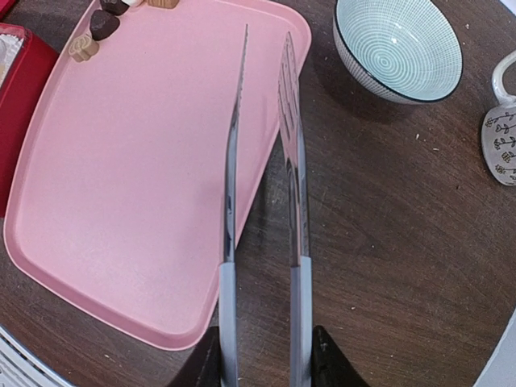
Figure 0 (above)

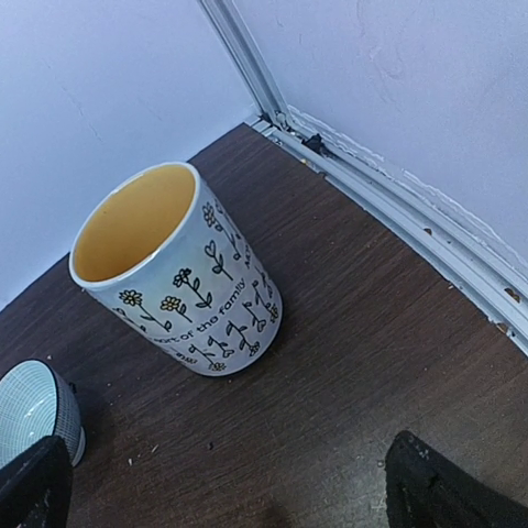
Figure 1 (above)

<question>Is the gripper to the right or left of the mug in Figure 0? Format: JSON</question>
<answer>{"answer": "left"}</answer>
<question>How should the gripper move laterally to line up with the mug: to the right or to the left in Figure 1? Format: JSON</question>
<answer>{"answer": "left"}</answer>
